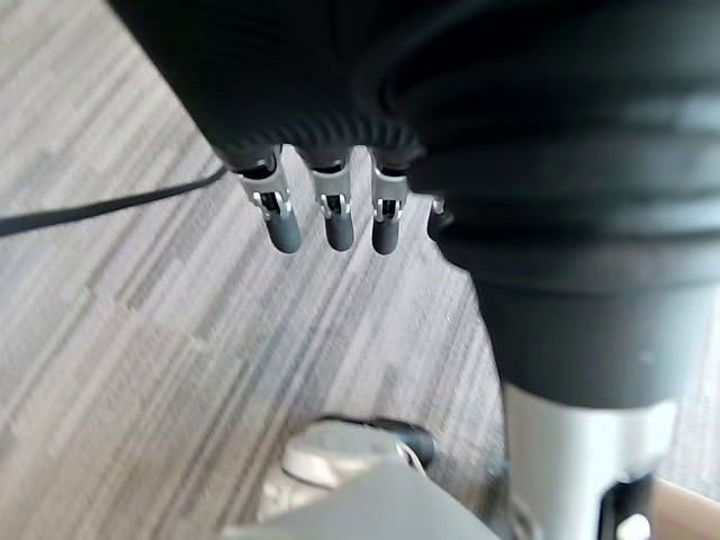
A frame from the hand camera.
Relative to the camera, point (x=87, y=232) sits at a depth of 23.0 inches.
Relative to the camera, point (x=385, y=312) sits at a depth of 22.6 inches.
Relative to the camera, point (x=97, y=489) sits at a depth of 19.0 inches.
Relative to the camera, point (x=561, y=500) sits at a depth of 2.6 inches.
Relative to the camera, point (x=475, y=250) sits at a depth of 2.4 inches.
